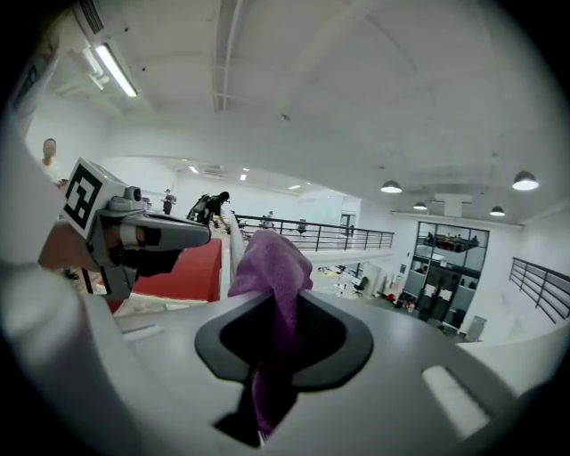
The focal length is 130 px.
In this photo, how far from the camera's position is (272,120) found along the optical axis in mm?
2670

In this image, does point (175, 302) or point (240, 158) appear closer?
point (175, 302)

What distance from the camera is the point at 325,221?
6470mm

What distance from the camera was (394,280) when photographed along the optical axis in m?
5.491

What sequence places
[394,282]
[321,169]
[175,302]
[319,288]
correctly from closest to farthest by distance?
[175,302] < [321,169] < [319,288] < [394,282]

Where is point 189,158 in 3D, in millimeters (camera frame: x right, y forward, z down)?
(-2136, 2326, -1387)

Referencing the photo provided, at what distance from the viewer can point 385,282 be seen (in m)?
5.917

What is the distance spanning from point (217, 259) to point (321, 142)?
3674 millimetres

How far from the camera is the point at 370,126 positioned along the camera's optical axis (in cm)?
247.7

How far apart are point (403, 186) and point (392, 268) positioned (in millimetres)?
4116

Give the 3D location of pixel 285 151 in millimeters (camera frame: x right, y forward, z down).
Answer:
(-82, 3090, -1777)

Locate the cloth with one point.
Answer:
(272, 267)

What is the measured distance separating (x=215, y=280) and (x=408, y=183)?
674.3cm

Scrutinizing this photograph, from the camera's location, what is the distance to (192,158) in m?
2.353

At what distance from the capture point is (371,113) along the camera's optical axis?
6.936 feet

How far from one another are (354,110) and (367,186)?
3.002 meters

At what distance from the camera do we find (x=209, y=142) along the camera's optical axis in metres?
2.415

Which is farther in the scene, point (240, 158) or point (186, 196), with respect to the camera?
point (186, 196)
